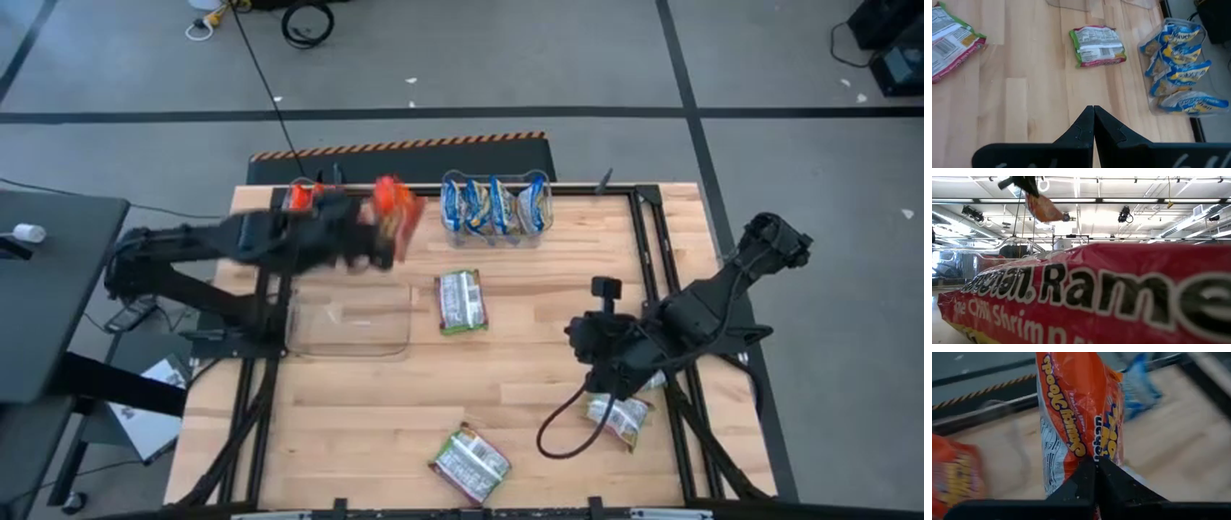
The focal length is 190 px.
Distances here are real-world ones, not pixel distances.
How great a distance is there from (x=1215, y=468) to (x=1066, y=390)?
0.532m

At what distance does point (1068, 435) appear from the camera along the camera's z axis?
11.1 centimetres

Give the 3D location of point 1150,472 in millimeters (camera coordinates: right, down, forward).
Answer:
(163, 85, 451)

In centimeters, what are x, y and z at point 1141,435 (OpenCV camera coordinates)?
(15.6, -0.1, 49.6)

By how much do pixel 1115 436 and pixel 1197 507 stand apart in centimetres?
8.3

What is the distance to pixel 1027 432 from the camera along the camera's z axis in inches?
17.19

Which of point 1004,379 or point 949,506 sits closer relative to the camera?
point 949,506

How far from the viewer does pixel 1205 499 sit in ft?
1.457

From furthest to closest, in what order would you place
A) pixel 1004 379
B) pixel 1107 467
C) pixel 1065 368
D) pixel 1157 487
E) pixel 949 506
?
pixel 1004 379 > pixel 1157 487 > pixel 949 506 > pixel 1065 368 > pixel 1107 467

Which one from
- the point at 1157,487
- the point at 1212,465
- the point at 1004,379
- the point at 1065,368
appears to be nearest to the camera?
the point at 1065,368

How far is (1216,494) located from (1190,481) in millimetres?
69

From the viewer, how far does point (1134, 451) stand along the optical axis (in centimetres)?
47.0

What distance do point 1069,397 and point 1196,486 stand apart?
0.471m

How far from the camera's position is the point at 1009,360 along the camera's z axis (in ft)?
5.381

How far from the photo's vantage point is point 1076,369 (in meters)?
0.111

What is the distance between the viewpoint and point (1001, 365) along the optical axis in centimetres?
158.3

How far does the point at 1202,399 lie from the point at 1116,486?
67.5 cm

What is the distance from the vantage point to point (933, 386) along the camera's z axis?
135.2cm

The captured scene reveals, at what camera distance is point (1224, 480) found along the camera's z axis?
18.89 inches

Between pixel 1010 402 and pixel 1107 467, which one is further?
pixel 1010 402

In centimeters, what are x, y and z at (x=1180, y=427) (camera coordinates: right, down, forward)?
(28.2, -2.4, 53.6)

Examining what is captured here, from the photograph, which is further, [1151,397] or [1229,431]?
[1229,431]

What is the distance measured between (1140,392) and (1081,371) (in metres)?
0.402
